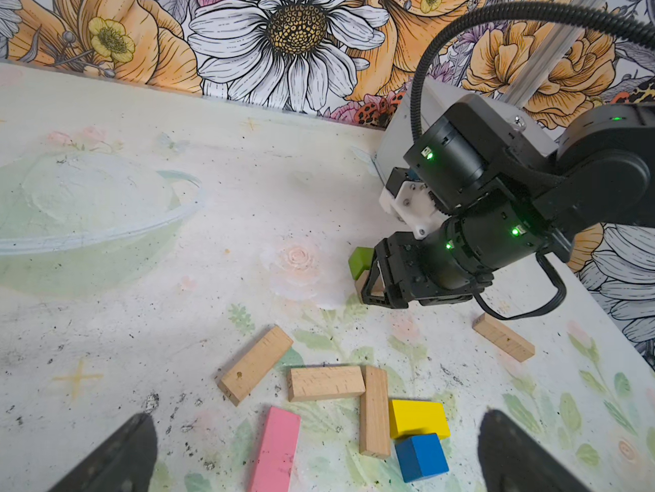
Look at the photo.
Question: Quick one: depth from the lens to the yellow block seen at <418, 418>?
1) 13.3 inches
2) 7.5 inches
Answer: 1) 13.3 inches

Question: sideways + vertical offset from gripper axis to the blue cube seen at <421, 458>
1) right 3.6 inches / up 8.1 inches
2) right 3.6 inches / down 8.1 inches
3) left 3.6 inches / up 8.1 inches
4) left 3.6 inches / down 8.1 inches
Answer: 2) right 3.6 inches / down 8.1 inches

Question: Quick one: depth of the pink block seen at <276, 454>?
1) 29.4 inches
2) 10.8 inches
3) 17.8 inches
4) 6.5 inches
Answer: 2) 10.8 inches

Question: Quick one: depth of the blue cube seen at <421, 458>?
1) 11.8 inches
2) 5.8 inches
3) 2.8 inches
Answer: 1) 11.8 inches

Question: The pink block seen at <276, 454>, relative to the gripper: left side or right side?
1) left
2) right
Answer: 1) left

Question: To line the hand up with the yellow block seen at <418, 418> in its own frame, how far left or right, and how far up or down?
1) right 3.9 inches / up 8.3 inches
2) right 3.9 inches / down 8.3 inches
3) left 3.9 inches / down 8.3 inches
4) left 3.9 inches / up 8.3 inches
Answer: 2) right 3.9 inches / down 8.3 inches

